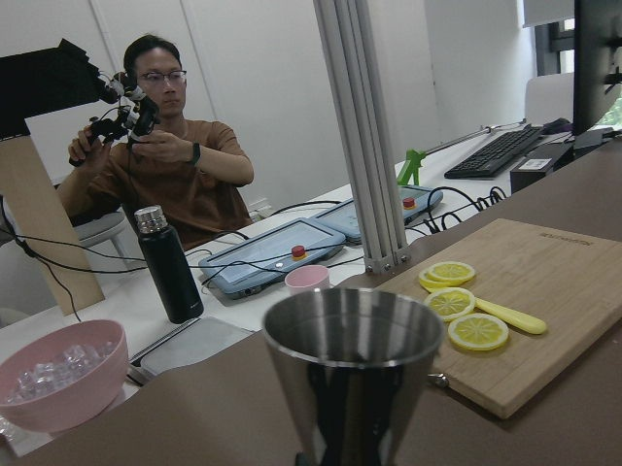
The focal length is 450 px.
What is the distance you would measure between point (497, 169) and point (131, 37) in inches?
72.00

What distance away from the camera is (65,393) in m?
0.57

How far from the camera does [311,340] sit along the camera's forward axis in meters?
0.19

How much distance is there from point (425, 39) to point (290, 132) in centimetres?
91.9

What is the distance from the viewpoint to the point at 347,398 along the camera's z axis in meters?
0.15

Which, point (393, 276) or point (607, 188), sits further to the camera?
point (607, 188)

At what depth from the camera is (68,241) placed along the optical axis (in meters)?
0.98

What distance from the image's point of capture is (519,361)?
0.41m

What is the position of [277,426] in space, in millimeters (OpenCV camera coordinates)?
(-32, 182, 429)

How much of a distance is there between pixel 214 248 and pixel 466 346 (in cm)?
86.0

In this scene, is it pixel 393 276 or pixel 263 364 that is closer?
pixel 263 364

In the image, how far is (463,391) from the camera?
407 mm

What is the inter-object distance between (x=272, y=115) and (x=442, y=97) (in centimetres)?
96.6

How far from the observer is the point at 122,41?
2154mm

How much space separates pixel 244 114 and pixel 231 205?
1.14 metres

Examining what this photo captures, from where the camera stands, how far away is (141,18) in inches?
85.82

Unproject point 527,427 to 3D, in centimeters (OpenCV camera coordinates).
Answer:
(17.6, 15.7, 36.8)

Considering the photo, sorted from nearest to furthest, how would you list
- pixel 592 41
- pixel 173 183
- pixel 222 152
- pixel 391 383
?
pixel 391 383 → pixel 592 41 → pixel 222 152 → pixel 173 183

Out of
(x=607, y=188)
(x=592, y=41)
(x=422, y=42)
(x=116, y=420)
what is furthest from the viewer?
(x=422, y=42)

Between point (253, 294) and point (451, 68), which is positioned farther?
point (451, 68)

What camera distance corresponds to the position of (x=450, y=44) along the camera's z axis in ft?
7.82

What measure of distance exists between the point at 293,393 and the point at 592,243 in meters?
0.56

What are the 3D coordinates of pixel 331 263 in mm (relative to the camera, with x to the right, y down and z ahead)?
(43, 59, 952)
